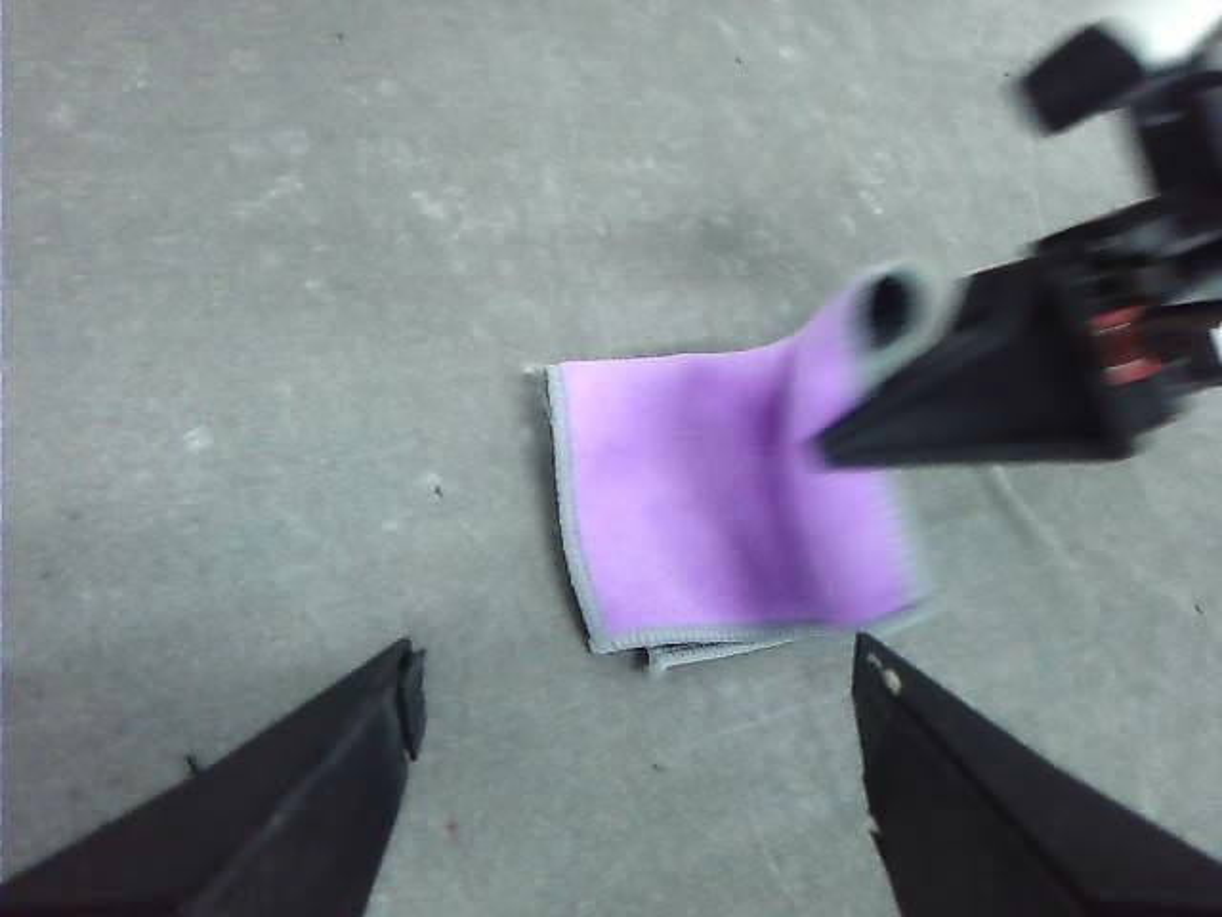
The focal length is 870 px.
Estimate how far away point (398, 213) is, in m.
0.374
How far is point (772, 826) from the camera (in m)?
0.294
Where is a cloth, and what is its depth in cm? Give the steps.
Position in the image: (715, 539)
Opposite edges: (730, 353), (788, 638)
Apparent size = √((788 - 730)² + (638 - 353)²) = 291 px
Physical size ≈ 11.9 cm
Depth = focal length · physical size / apparent size = 870 · 11.9 / 291 = 35.6 cm
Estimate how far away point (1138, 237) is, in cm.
23.1
